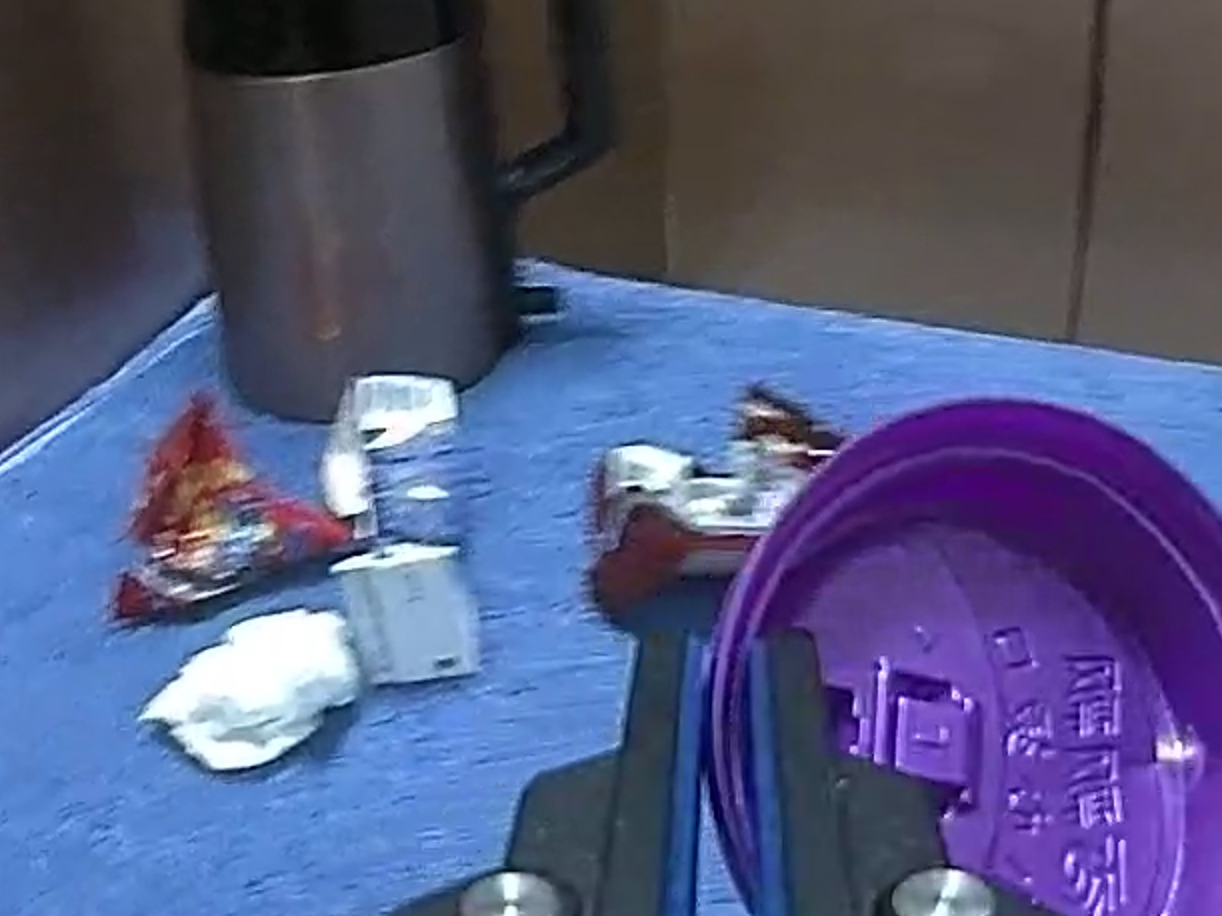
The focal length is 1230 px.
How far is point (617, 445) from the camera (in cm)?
52.0
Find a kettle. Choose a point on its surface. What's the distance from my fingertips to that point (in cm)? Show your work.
Where the fingertips would meet: pixel (723, 658), depth ≈ 13.1 cm
Kettle: pixel (361, 199), depth ≈ 50.7 cm
Ahead = object depth − fingertip depth = 50.7 − 13.1 = 37.6 cm
Right of the fingertips ≈ -15.5 cm
Down from the fingertips ≈ -9.4 cm
Distance = √(ahead² + right² + down²) = √(37.6² + (-15.5)² + (-9.4)²) = 41.7 cm
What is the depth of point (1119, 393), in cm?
54.7
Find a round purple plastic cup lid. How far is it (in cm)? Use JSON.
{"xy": [1039, 623], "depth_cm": 15.2}
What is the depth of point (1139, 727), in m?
0.151
